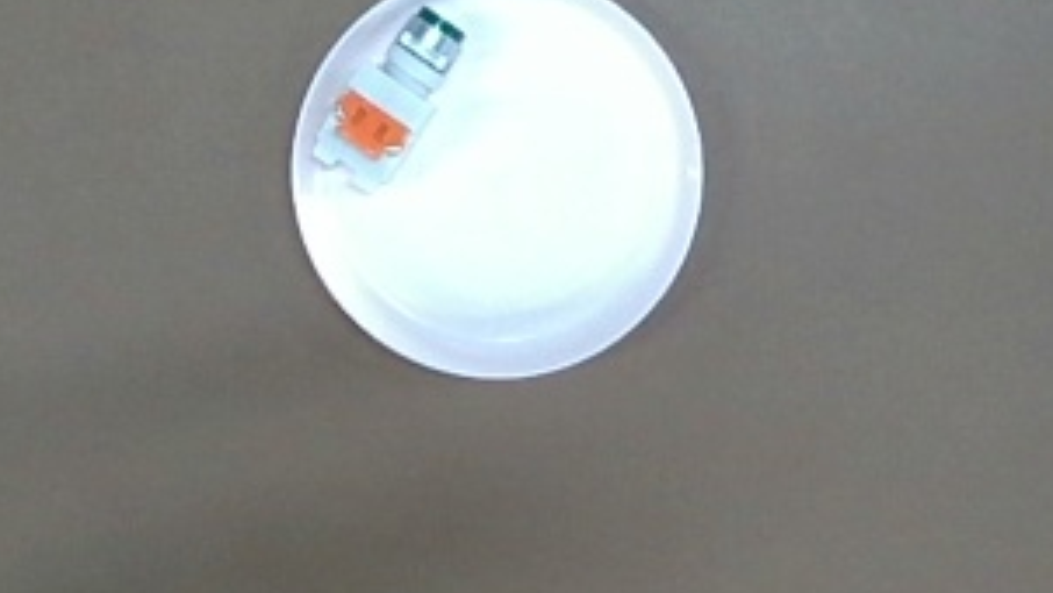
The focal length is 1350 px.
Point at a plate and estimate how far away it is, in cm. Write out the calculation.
Location: (531, 224)
Edges: (352, 27), (643, 318)
Size in pixels = sqrt((643 - 352)**2 + (318 - 27)**2) = 412 px
Real size ~ 18.5 cm
Depth = focal length * real size / size in pixels = 1350 * 18.5 / 412 = 60.6 cm
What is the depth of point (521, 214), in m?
0.625
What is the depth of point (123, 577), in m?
0.649
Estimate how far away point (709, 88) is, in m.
0.618
